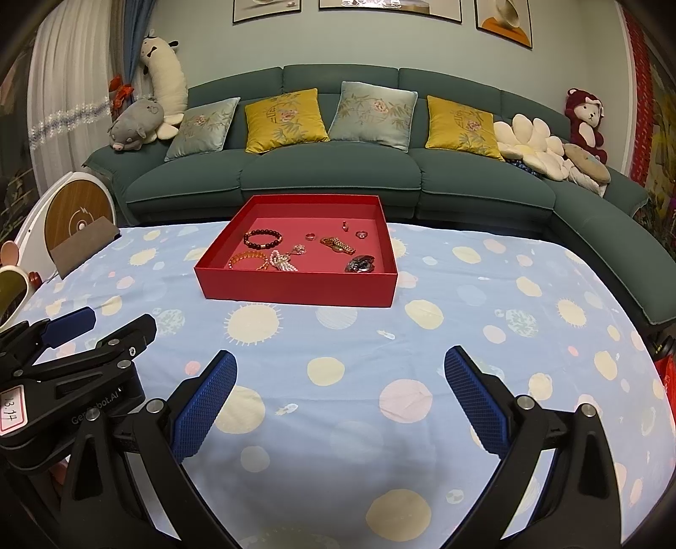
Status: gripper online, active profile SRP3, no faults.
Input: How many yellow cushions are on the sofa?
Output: There are two yellow cushions.
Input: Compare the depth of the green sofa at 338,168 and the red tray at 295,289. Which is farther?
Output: The green sofa.
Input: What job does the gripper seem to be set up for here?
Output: It seems to be set up to pick up or sort the jewelry in the red tray.
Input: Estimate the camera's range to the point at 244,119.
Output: 1229 mm.
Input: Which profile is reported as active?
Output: Profile SRP3
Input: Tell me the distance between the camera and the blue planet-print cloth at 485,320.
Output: 275 mm.
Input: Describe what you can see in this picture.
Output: A black gripper with blue pads is held over a table with a light blue patterned cloth, where a red tray holds some jewelry, and a long green sofa with cushions and plush toys stands behind it.
